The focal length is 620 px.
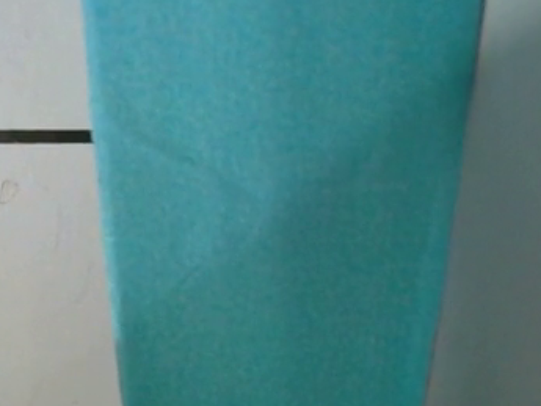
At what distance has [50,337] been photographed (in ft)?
0.630

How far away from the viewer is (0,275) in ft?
0.606

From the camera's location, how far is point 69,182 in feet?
0.590

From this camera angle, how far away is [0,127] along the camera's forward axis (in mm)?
173

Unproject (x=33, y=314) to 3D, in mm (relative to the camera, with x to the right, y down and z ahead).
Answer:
(-73, 34, 189)

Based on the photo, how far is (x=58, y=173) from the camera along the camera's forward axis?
179 millimetres

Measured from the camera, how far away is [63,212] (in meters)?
0.182

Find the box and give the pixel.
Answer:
[278, 217]

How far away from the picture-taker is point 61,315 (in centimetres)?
19.1

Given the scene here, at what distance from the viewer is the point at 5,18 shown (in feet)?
0.544
